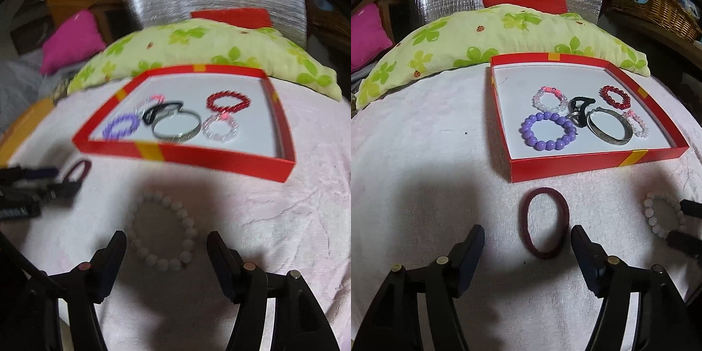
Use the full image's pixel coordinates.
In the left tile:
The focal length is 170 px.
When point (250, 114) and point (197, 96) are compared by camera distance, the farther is point (197, 96).
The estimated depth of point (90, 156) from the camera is 21.0 cm.
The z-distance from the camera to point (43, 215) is 16.8 cm.
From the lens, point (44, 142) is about 29.0 cm away.
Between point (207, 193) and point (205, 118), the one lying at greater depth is point (205, 118).
